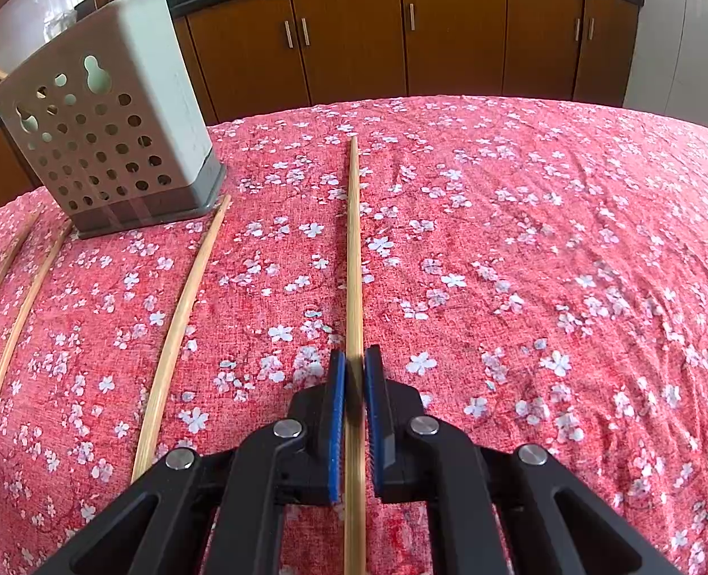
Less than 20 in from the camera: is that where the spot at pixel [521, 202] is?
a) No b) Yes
b
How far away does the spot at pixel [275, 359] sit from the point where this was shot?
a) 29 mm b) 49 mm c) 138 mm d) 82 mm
c
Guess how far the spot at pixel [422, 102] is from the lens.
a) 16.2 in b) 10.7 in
b
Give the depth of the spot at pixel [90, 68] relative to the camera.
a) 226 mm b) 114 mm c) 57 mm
b
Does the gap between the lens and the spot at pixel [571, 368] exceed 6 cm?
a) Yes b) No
a
